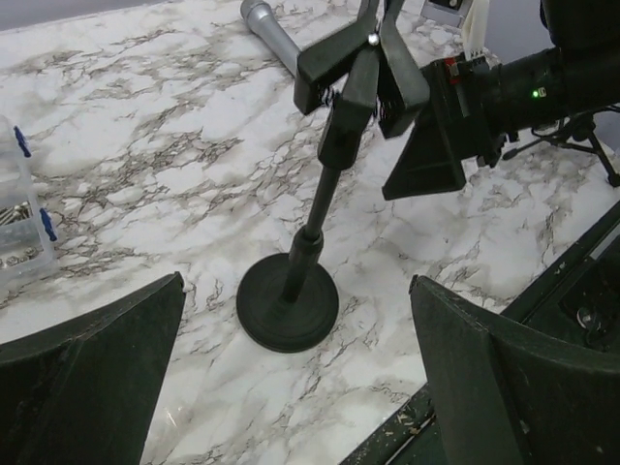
how far is the stand @ (287, 294) in front of gripper along the direction its pointing
a) 6.8 centimeters b) 12.0 centimeters
Answer: b) 12.0 centimeters
side-to-side offset of the stand @ (287, 294) from fingertips
Use centimeters.
Answer: 1.9 centimeters left.
